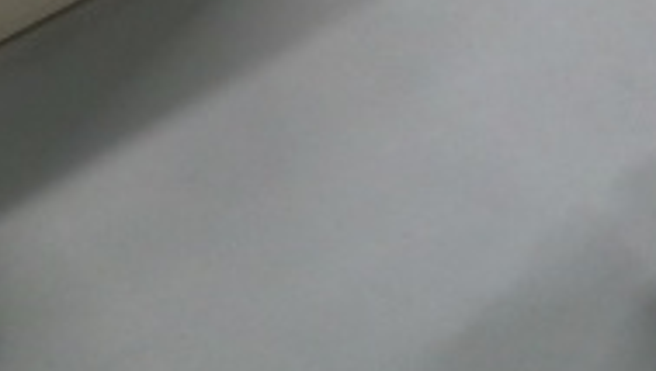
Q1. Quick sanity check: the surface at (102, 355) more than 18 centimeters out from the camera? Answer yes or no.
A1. No

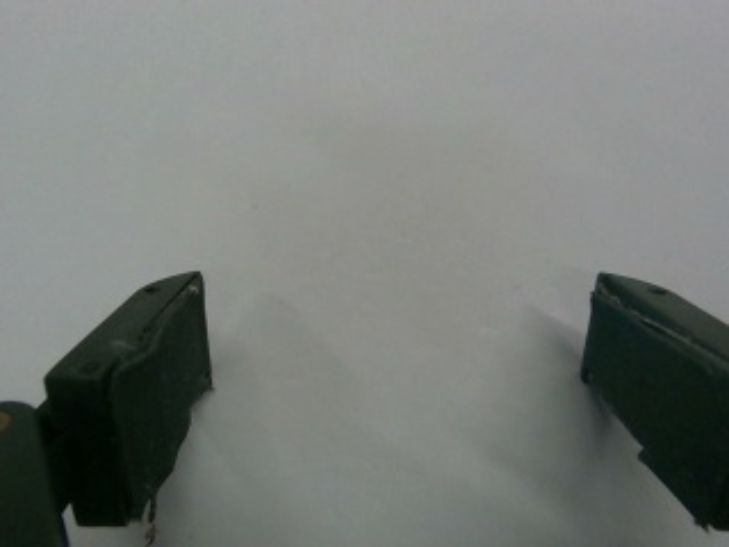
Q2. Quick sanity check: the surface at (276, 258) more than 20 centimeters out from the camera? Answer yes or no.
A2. No

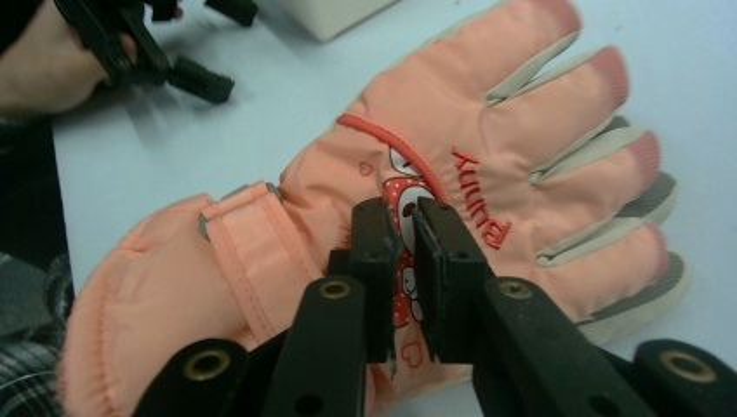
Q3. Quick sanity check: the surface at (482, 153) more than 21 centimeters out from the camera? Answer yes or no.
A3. No

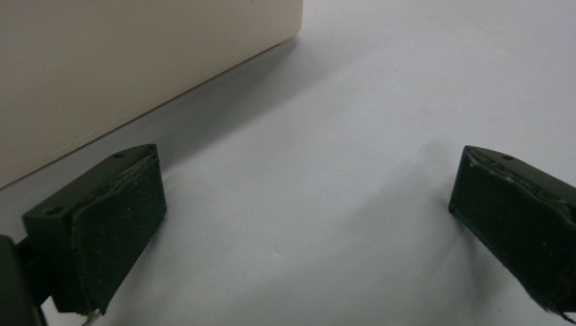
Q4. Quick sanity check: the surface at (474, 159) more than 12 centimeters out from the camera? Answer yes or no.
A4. No

